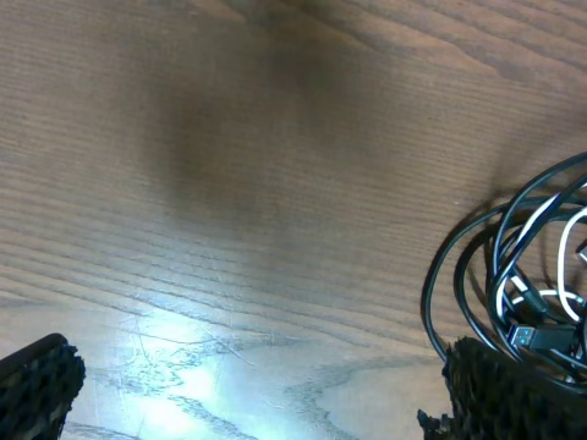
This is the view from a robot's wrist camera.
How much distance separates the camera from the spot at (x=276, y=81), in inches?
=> 9.3 inches
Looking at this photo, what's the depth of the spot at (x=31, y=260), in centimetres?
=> 21.6 centimetres
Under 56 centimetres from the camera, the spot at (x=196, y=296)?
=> yep
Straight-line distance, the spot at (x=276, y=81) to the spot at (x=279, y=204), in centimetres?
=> 7.3 centimetres
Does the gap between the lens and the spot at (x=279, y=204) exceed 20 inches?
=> nope
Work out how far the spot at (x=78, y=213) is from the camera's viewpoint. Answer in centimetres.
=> 21.9 centimetres
